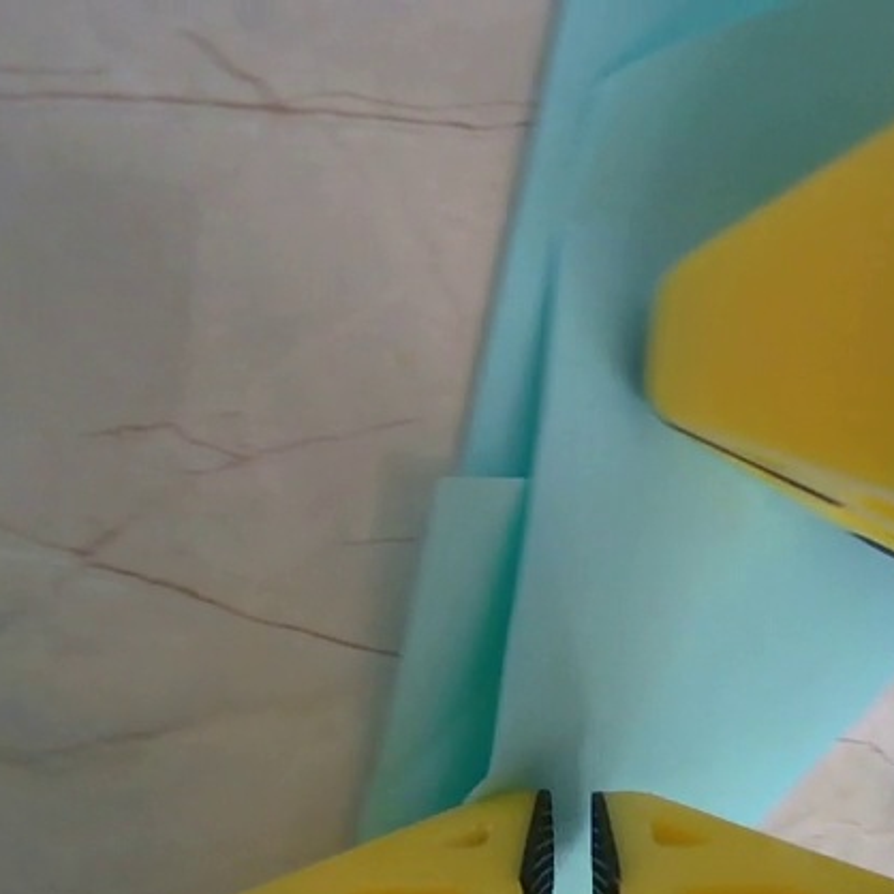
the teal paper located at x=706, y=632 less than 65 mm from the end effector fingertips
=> yep
